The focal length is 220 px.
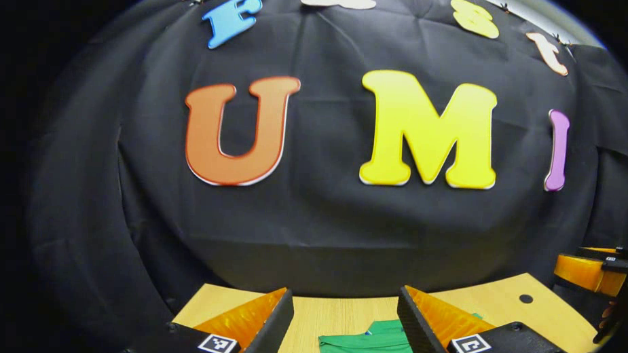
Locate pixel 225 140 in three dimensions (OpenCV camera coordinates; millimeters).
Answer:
(-211, -100, 481)

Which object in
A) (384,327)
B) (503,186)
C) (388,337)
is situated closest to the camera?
(388,337)

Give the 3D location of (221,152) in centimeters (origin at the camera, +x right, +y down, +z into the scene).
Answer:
(-22.0, -6.9, 48.0)

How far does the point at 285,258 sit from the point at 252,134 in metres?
0.334

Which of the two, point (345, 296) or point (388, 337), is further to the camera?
point (345, 296)

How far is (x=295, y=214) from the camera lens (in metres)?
0.474

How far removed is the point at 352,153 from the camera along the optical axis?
0.455 metres

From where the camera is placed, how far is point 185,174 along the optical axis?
19.19 inches

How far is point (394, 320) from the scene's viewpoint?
14.37 inches

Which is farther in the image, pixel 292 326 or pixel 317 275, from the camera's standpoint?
pixel 317 275

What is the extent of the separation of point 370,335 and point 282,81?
0.674 metres

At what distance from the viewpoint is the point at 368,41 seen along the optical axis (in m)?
0.441

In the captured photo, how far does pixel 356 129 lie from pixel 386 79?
0.523 ft

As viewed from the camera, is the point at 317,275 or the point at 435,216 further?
the point at 317,275

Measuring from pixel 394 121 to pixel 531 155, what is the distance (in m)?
0.412

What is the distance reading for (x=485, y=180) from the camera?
1.296ft

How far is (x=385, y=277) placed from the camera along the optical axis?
45.1 cm

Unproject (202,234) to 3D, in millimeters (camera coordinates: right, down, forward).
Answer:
(-295, 156, 491)

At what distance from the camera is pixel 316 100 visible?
0.462 metres

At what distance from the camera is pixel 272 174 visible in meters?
0.476

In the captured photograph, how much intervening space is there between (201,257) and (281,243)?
0.250 metres

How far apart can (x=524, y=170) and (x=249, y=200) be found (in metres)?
0.707

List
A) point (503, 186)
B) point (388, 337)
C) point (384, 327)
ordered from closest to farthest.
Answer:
point (388, 337)
point (384, 327)
point (503, 186)
